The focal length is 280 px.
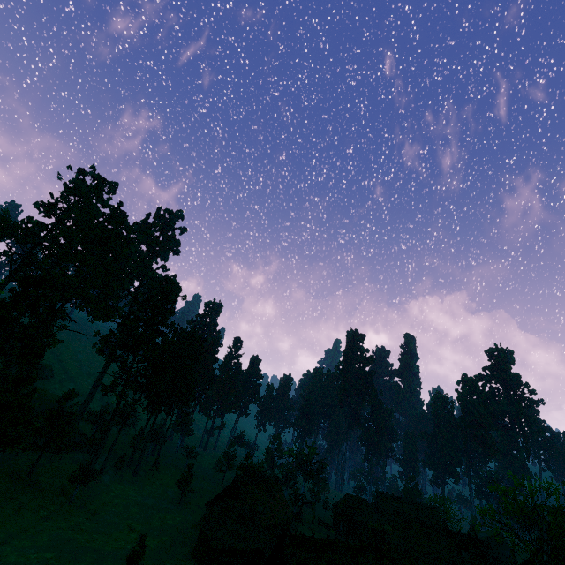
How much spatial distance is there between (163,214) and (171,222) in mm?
3034

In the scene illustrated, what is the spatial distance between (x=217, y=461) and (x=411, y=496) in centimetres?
5081

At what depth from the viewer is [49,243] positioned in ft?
186

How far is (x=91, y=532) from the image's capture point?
109 feet

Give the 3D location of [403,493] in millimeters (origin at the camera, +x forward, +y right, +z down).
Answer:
(73562, 31609, 54827)

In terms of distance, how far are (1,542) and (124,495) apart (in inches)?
800

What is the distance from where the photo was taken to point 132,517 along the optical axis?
3900cm

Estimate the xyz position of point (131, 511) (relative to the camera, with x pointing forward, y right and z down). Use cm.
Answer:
(4081, -2187, 3310)

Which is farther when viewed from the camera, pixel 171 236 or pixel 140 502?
pixel 171 236

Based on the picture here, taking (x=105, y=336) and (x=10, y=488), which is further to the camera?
(x=105, y=336)

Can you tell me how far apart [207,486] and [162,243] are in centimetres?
5859

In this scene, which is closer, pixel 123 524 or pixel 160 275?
pixel 123 524

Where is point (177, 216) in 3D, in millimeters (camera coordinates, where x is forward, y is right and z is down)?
(79062, -29525, -18407)

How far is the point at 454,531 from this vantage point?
4169 centimetres

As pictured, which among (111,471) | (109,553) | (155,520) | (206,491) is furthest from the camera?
(206,491)

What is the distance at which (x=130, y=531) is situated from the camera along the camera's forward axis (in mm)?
35469

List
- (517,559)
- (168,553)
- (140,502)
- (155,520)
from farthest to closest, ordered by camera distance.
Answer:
1. (517,559)
2. (140,502)
3. (155,520)
4. (168,553)

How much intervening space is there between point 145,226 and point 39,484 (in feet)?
187

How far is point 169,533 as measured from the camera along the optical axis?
37156 mm

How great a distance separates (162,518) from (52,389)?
50766 mm

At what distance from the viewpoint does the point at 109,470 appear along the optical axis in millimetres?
52406

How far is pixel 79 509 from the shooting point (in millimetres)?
37406

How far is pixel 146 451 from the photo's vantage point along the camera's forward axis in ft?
227
